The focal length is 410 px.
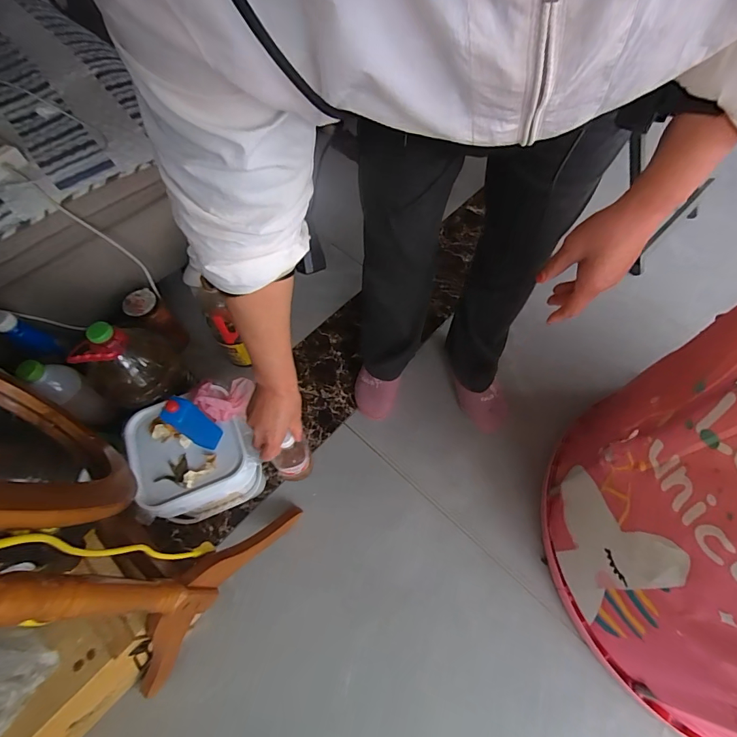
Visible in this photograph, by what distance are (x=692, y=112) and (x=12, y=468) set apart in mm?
968

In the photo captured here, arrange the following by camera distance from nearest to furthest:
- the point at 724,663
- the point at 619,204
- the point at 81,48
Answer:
the point at 619,204, the point at 724,663, the point at 81,48

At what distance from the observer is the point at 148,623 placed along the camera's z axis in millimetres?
600

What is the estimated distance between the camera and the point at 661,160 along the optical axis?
1.131 ft

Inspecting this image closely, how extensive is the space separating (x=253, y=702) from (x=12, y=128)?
1188mm

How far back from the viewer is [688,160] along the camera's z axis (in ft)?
1.076

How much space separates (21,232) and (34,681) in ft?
2.325

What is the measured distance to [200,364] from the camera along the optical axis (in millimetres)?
1069

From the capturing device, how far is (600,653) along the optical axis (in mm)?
705

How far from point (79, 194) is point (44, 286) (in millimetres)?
192

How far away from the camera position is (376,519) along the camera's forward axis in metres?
0.889

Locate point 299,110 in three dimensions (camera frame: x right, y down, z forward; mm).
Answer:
(-43, -161, 254)

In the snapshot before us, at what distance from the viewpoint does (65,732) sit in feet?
2.010

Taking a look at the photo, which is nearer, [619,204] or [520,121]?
[520,121]

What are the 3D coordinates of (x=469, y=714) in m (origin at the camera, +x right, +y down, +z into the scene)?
(0.180, 0.618, 0.726)

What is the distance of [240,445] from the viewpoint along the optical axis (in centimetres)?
74.0

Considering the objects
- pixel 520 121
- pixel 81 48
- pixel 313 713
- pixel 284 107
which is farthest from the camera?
pixel 81 48

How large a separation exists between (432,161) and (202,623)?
35.16 inches

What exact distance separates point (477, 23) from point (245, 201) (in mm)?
186

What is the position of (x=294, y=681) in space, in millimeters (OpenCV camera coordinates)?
(-136, 575, 746)

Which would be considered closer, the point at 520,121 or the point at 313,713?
the point at 520,121

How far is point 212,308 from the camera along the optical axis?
856 millimetres

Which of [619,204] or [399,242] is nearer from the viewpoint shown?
[619,204]
